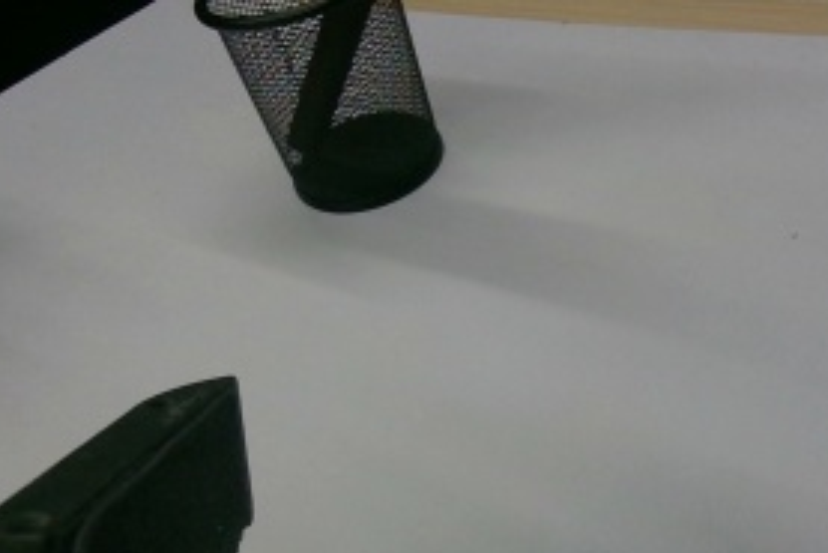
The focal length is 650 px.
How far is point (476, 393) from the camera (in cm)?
24.2
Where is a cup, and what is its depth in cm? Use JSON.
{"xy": [333, 91], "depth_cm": 28.0}
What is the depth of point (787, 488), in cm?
19.8
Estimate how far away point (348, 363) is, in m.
0.26
